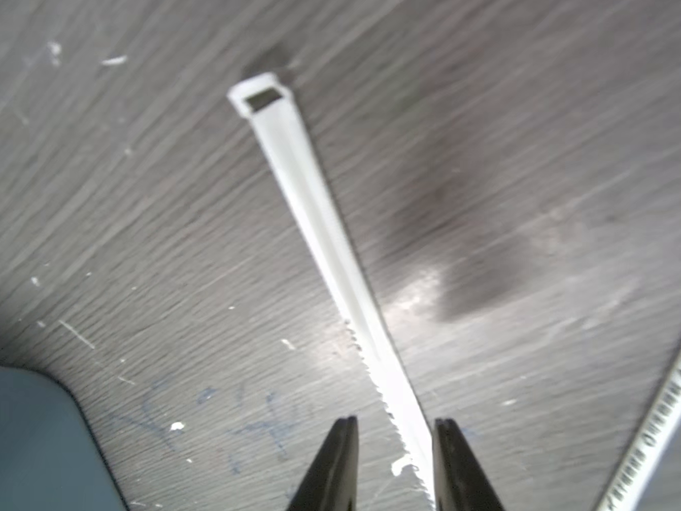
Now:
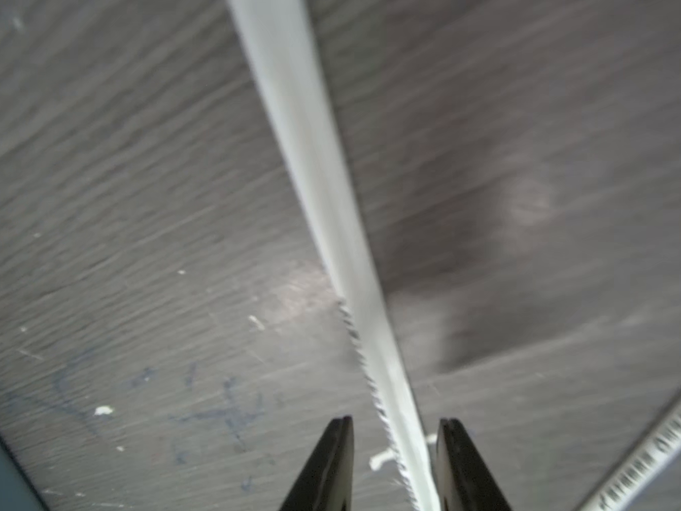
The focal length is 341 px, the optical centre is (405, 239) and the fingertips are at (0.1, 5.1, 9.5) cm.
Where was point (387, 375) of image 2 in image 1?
[393, 384]
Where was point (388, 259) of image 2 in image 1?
[381, 286]
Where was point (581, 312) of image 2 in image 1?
[545, 319]
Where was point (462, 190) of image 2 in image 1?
[429, 228]
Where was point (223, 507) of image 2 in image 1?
out of view
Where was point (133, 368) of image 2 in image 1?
[198, 388]
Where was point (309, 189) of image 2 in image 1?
[315, 240]
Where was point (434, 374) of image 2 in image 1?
[433, 381]
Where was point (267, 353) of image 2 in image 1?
[298, 370]
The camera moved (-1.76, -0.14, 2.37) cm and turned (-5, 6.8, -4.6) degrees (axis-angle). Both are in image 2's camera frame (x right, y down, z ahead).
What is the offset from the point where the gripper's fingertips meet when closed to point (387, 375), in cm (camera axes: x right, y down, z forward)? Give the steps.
In image 1: (393, 384)
Lens distortion: small
With the camera's turn undone = (393, 384) rotated by (5, -6.8, 4.6) degrees = (343, 349)
Parallax in x = 343 - 387 = -44 px
Pixels from centre = 343 - 405 = -62 px
Depth = (focal length * move right - pixels from centre * move ahead) / parallax = (341 * (-1.76) - (-62) * 2.37) / (-44) = (-600.16 - (-146.94)) / (-44) = -453.22 / (-44) = 10.3 cm
Right of the camera ~ -0.6 cm
Down from the camera ~ 3.8 cm
From the fingertips = (right, down, depth) - fingertips = (-0.6, 3.8, 10.3) - (0.1, 5.1, 9.5) = (-0.7, -1.3, 0.8) cm
Is that point where the fingertips would close? maybe
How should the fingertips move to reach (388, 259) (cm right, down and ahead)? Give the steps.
In image 1: (381, 286)
Lens distortion: small
With the camera's turn undone = (381, 286) rotated by (5, -6.8, 4.6) degrees = (338, 253)
Parallax in x = 338 - 388 = -50 px
Pixels from centre = 338 - 405 = -67 px
Depth = (focal length * move right - pixels from centre * move ahead) / parallax = (341 * (-1.76) - (-67) * 2.37) / (-50) = (-600.16 - (-158.79)) / (-50) = -441.37 / (-50) = 8.8 cm
Right of the camera = (x - centre x) * depth / focal length = (388 - 405) * 8.8 / 341 = -0.4 cm
Down from the camera = (y - centre y) * depth / focal length = (259 - 239) * 8.8 / 341 = 0.5 cm
From the fingertips = (right, down, depth) - fingertips = (-0.4, 0.5, 8.8) - (0.1, 5.1, 9.5) = (-0.5, -4.6, -0.7) cm
Is that point where the fingertips would close? no
